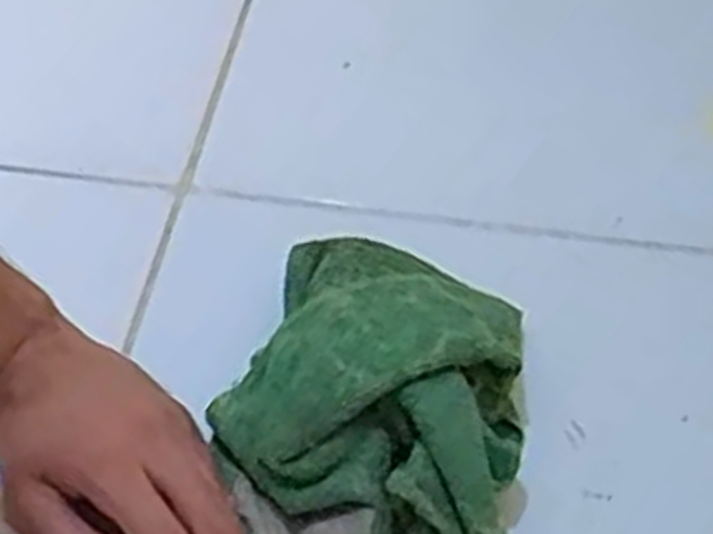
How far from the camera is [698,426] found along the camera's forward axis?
0.520 metres

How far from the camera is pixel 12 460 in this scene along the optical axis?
0.484m

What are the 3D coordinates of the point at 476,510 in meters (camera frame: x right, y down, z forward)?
(0.047, 0.096, 0.452)

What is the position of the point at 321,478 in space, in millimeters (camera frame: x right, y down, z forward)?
(-15, 88, 476)

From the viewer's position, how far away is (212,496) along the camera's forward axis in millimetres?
461

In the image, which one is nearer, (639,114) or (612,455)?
(612,455)

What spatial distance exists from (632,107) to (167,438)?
427mm

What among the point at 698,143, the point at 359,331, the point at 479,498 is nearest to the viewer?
the point at 479,498

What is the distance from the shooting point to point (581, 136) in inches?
31.28

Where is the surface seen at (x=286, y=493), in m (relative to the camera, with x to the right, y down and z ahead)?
(-0.030, 0.096, 0.482)

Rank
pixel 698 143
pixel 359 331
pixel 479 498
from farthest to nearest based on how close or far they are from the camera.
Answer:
pixel 698 143, pixel 359 331, pixel 479 498

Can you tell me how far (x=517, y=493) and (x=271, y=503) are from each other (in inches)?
4.27

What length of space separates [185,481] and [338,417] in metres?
0.069

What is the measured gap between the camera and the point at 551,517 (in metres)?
0.500

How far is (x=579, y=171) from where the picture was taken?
754mm

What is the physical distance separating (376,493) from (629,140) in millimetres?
371

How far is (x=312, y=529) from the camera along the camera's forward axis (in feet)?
1.566

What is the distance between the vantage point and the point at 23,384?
1.566 ft

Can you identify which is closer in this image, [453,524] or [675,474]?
[453,524]

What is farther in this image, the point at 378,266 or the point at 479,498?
the point at 378,266

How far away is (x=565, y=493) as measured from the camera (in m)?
0.503

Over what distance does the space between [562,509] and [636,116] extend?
1.119ft

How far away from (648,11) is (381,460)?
0.420 m
